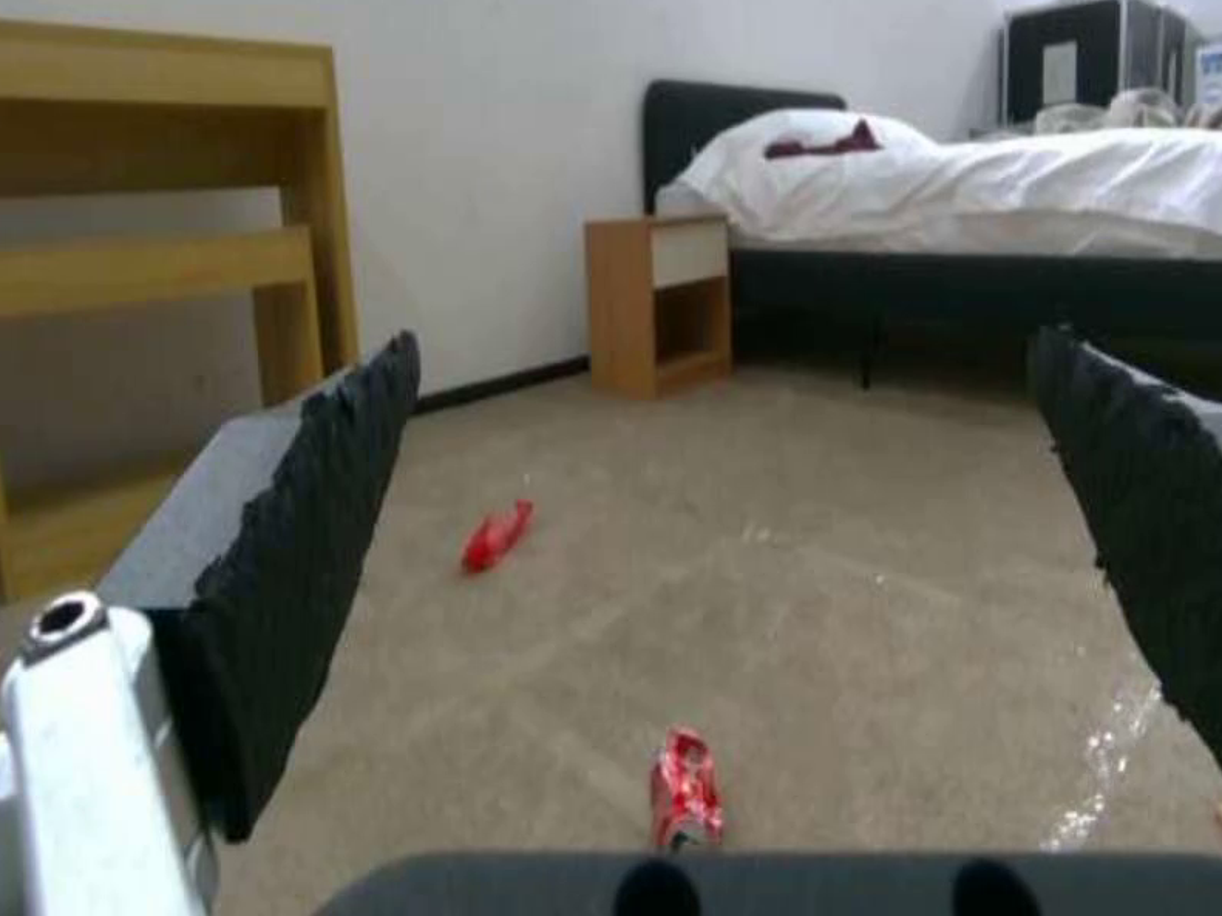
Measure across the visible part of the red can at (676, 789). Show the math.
Real size ≈ 7.3 cm
Edges: (649, 790), (718, 788)
Apparent size = √((718 − 649)² + (790 − 788)²) = 69 px
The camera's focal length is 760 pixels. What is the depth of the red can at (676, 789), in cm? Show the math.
Distance = focal length × real size / apparent size = 760 × 7.3 / 69 = 80.4 cm
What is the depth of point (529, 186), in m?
2.664
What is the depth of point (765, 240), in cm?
259.8
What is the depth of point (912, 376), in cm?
252.1
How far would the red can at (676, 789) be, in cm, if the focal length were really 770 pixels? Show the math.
Distance = focal length × real size / apparent size = 770 × 7.3 / 69 = 81.5 cm
